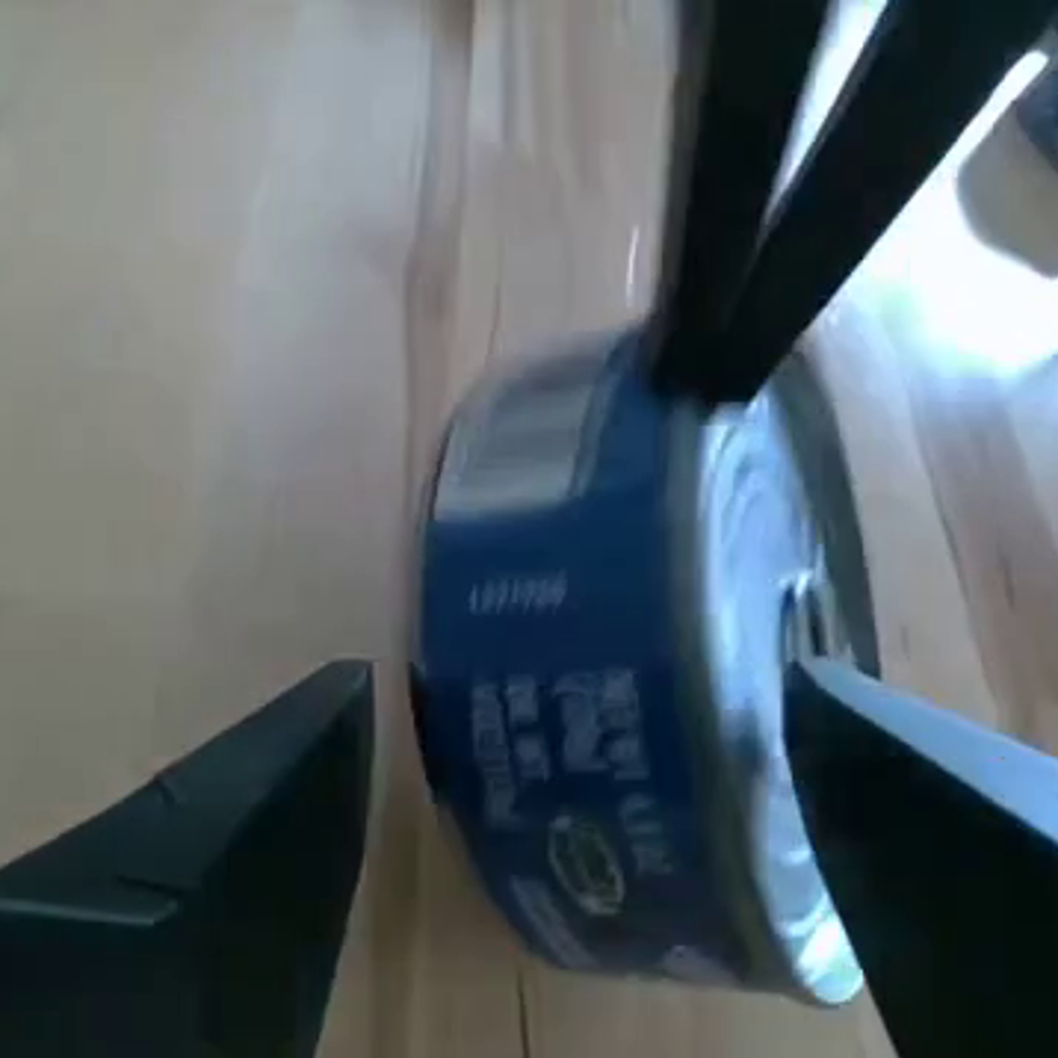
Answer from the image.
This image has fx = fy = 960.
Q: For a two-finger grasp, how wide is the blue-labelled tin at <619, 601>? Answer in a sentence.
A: The estimated width of the blue-labelled tin at <619, 601> is 37 millimetres.
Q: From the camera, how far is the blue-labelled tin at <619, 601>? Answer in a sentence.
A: The range from the camera to the blue-labelled tin at <619, 601> is 87 millimetres.
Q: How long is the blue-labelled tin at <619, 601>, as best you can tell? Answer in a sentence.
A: Based on the photo, the length of the blue-labelled tin at <619, 601> is estimated at 65 millimetres.
